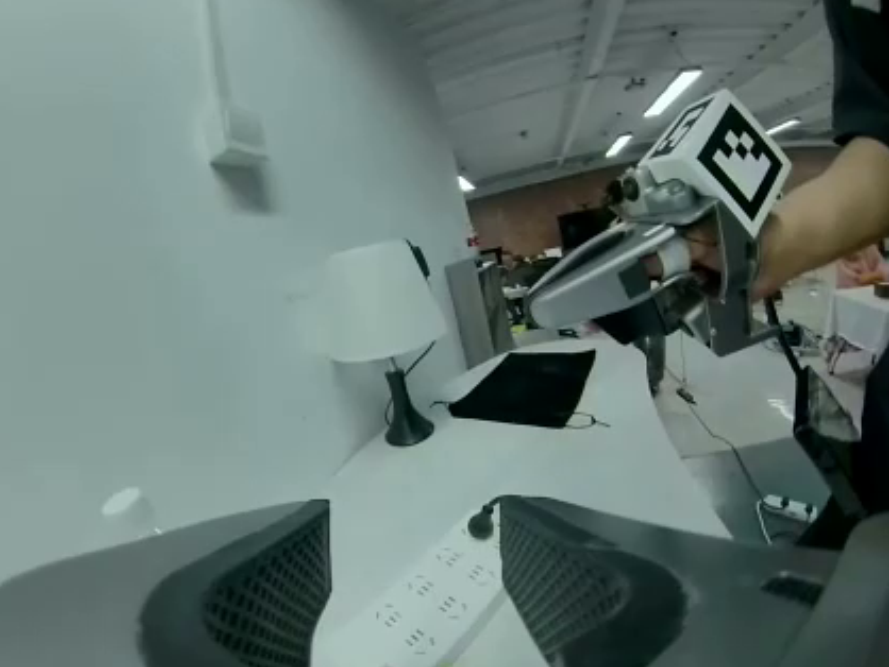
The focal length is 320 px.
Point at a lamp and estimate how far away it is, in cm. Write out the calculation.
Position in the image: (383, 313)
Opposite edges: (331, 358), (445, 332)
Size in pixels = √((445 - 331)² + (358 - 332)²) = 117 px
Physical size ≈ 18.7 cm
Depth = focal length × physical size / size in pixels = 320 × 18.7 / 117 = 51.1 cm
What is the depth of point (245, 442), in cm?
38.2
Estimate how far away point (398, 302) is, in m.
0.48
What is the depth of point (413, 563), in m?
0.32
